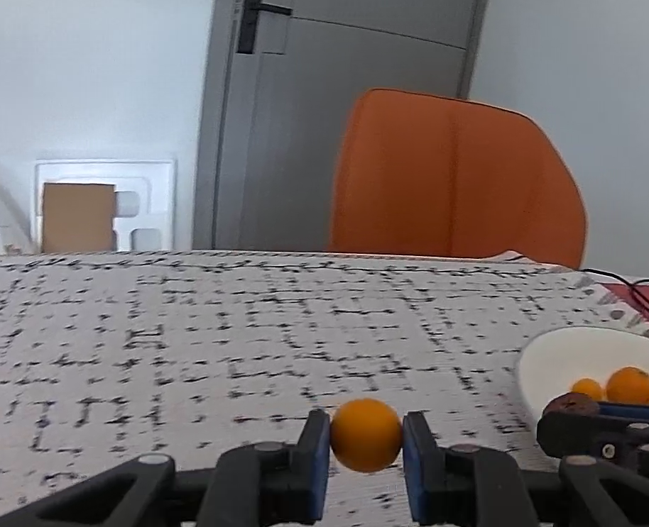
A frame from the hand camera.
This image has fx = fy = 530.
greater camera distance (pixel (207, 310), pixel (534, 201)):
pixel (534, 201)
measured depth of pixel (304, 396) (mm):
304
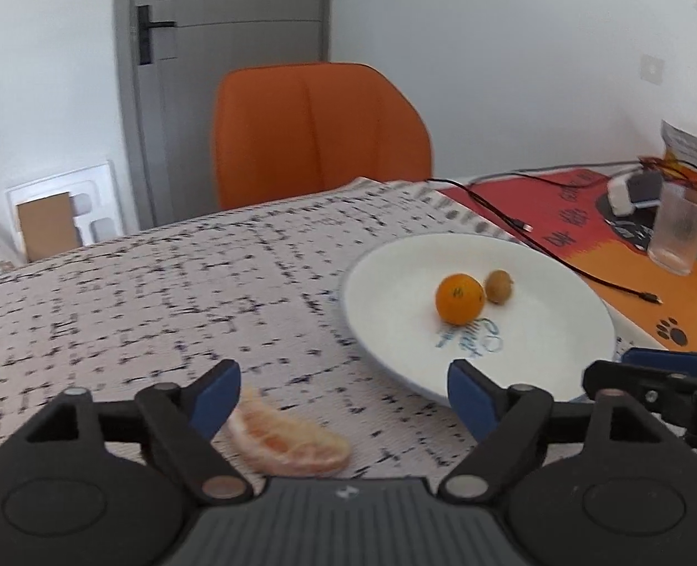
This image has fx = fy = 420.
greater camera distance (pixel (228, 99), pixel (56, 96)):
pixel (56, 96)
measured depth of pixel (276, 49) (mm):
1471
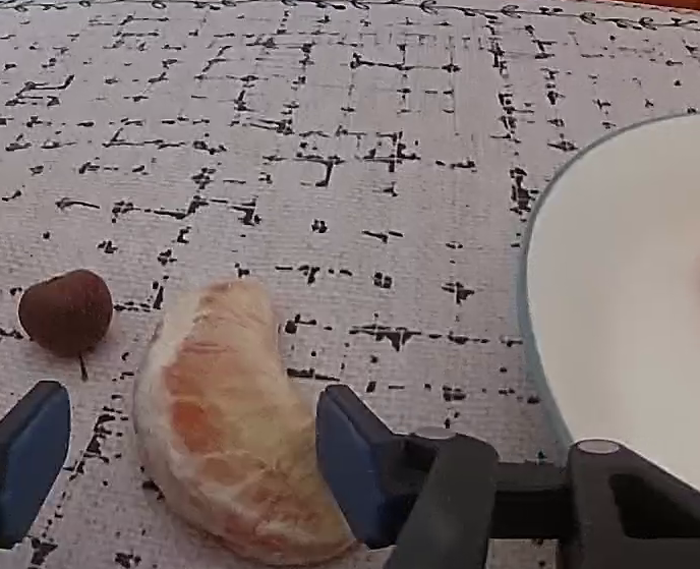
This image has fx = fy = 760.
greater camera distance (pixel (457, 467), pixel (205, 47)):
pixel (205, 47)
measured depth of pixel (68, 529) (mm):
159
